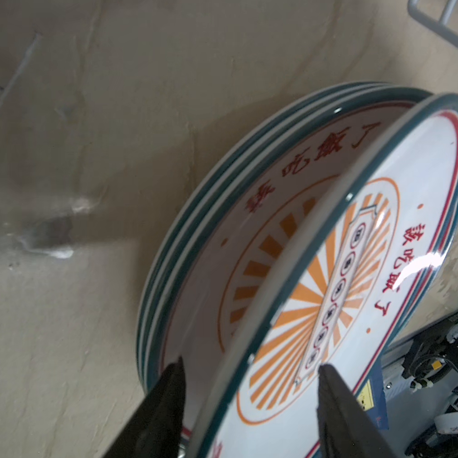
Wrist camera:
The plate at (348, 278): nearer than 20cm to the end effector's fingertips?
=> yep
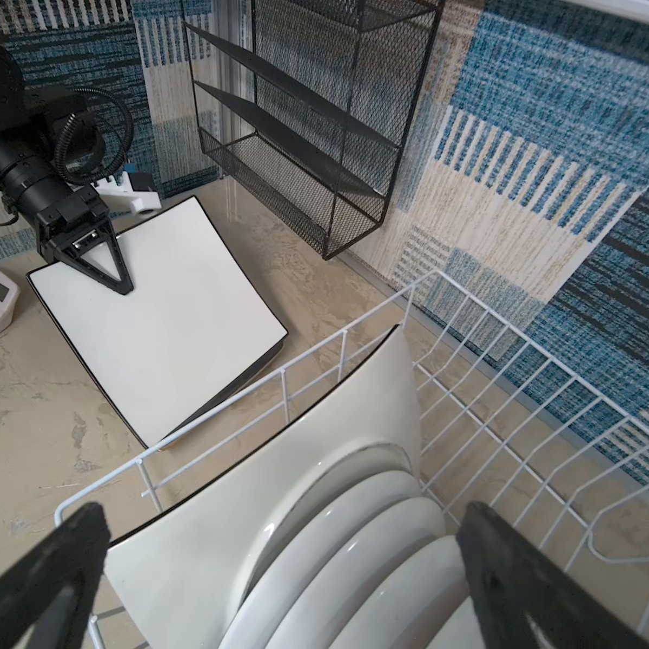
The plate at (411, 523): nearer than 37cm to the end effector's fingertips?
=> yep
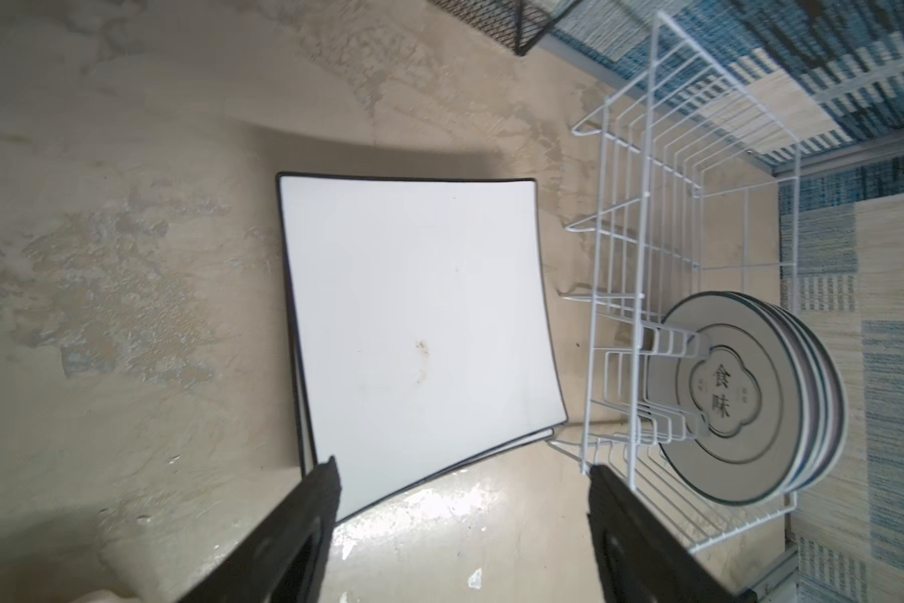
The plate at (745, 386): nearer than 30cm to the end effector's fingertips?
=> nope
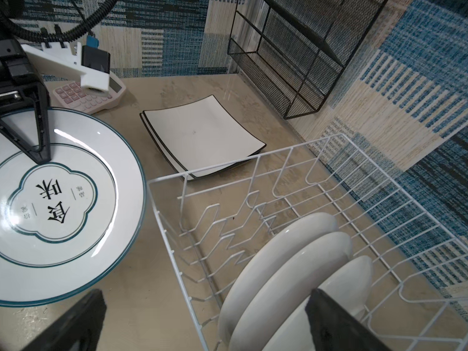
The round white plate at (26, 230): nearer than 10cm to the end effector's fingertips?
=> nope
